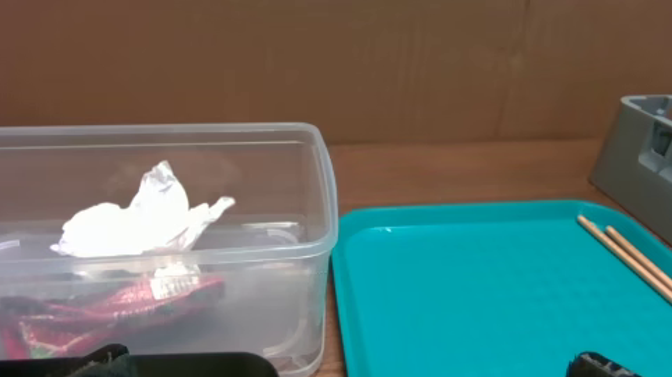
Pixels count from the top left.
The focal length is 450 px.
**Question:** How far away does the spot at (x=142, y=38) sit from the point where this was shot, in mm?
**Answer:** About 552 mm.

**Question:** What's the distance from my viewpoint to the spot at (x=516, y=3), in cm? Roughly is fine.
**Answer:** That's 56 cm.

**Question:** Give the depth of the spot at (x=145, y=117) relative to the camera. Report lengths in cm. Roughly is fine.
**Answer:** It's roughly 60 cm from the lens.

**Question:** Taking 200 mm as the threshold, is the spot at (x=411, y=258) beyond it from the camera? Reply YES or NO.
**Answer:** YES

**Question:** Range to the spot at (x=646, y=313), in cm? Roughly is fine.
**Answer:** Looks like 34 cm.

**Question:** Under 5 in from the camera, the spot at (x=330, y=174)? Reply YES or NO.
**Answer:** NO

